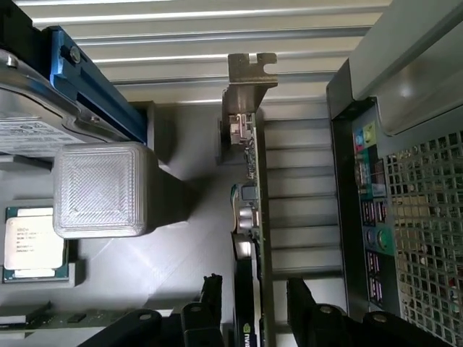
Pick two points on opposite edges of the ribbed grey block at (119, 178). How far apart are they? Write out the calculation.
Physical size ≈ 2.8 cm
Endpoints: (118, 142), (121, 236)
Apparent size = √((121 - 118)² + (236 - 142)²) = 94 px
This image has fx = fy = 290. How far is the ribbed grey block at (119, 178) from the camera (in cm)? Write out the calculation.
Depth = focal length · physical size / apparent size = 290 · 2.8 / 94 = 8.6 cm
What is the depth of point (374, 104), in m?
0.181
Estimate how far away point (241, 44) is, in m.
0.244
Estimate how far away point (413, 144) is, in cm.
14.4
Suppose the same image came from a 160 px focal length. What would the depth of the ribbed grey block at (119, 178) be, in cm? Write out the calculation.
Depth = focal length · physical size / apparent size = 160 · 2.8 / 94 = 4.8 cm
